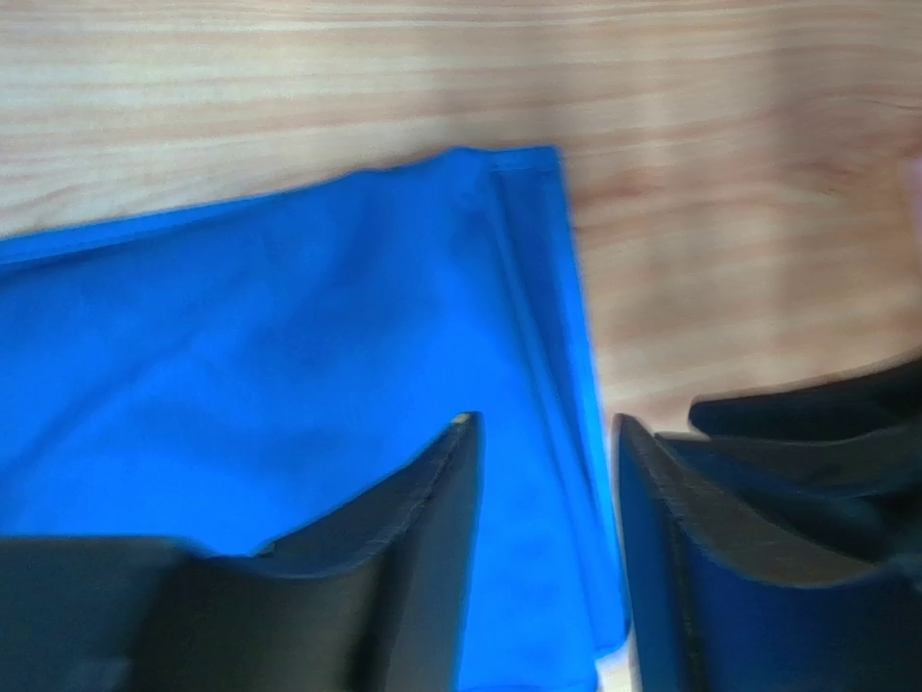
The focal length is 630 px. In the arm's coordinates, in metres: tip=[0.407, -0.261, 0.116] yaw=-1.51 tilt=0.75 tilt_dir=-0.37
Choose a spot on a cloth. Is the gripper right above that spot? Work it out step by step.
Cloth: at (202, 361)
Spot straight below the gripper: (451, 346)
Gap right in the picture ≈ -0.089 m
Gap up in the picture ≈ 0.000 m
Picture right, in the arm's axes = (cos(yaw), sin(yaw)) = (cos(-1.51), sin(-1.51)) = (0.061, -0.998)
Picture up, in the arm's axes = (-sin(yaw), cos(yaw)) = (0.998, 0.061)
Move = gap right × picture right + gap up × picture up = -0.089 × (0.061, -0.998) + 0.000 × (0.998, 0.061) = (-0.005, 0.089) m
New position = tip + move = (0.407, -0.261) + (-0.005, 0.089) = (0.402, -0.172) m
Length of the move = √((-0.005)² + 0.089²) = 0.089 m
Lined up (within 0.02 m)? 0.089 ≥ 0.02, so no
